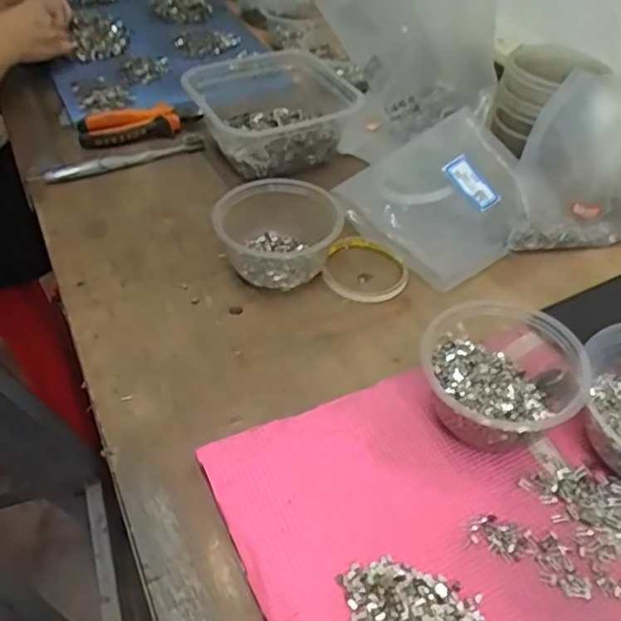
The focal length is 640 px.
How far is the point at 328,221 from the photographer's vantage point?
1.990 feet

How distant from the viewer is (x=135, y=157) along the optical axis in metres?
0.726

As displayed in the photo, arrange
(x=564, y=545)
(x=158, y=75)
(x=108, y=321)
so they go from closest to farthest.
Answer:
(x=564, y=545) → (x=108, y=321) → (x=158, y=75)

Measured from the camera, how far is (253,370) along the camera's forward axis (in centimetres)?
52.2

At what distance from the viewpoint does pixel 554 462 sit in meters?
0.458

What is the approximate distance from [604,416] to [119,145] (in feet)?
1.943

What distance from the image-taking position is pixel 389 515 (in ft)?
1.408

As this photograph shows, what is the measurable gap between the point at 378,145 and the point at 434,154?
0.364 ft

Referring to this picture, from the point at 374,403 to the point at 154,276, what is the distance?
0.254m

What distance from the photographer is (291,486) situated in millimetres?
441

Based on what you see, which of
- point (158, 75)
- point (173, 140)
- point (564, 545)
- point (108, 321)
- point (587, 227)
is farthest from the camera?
point (158, 75)

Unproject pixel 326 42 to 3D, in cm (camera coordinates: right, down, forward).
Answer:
(2.3, -37.3, 89.7)

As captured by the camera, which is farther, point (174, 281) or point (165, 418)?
point (174, 281)

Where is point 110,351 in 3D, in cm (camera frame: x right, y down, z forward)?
(-17.0, 3.5, 54.8)

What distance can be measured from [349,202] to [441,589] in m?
0.401

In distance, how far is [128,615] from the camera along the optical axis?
3.077 ft

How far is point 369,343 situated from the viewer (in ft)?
1.798

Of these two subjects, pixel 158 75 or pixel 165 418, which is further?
pixel 158 75

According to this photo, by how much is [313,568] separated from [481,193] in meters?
0.426

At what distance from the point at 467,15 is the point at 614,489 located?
0.558m

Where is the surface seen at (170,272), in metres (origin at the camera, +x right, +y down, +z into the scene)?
(-0.133, -0.036, 0.614)

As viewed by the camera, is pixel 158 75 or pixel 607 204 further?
pixel 158 75

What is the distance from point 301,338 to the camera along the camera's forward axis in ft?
1.823
